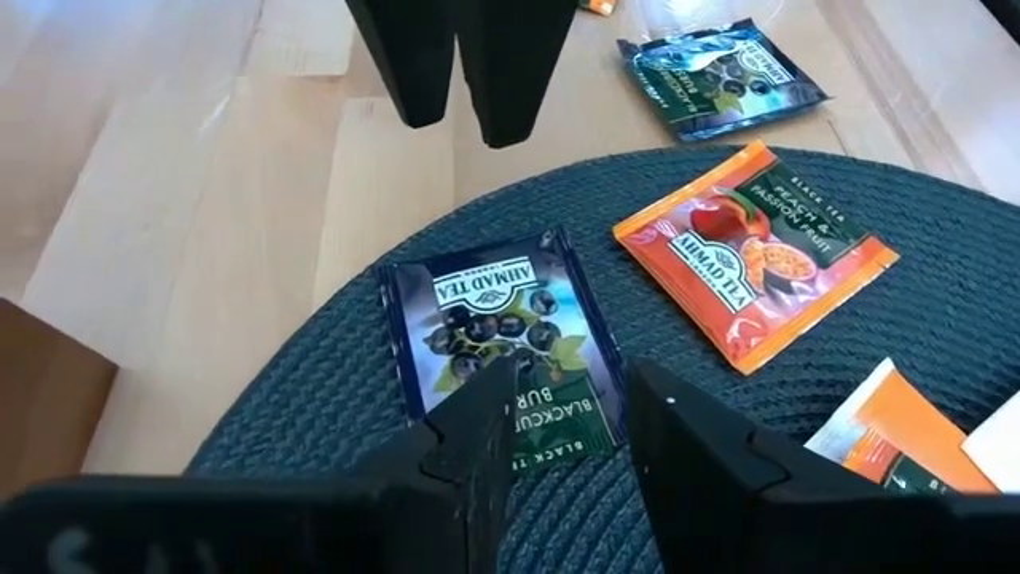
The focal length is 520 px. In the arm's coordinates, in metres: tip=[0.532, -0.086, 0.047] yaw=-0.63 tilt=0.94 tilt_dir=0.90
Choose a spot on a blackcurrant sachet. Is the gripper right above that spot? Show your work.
Blackcurrant sachet: pixel (498, 326)
Where the gripper would land: (544, 441)
Error right in the image ≈ -0.013 m
Error up in the image ≈ 0.034 m
Image right, in the arm's axes = (cos(yaw), sin(yaw)) = (cos(-0.63), sin(-0.63)) = (0.808, -0.589)
Image up, in the arm's axes = (-sin(yaw), cos(yaw)) = (0.589, 0.808)
Move = error right · image right + error up · image up = -0.013 · (0.808, -0.589) + 0.034 · (0.589, 0.808) = (0.010, 0.035) m
Target = tip + move = (0.532, -0.086) + (0.010, 0.035) = (0.542, -0.051) m
Length of the move = √(0.010² + 0.035²) = 0.036 m
Lined up (within 0.02 m)? 0.036 ≥ 0.02, so no
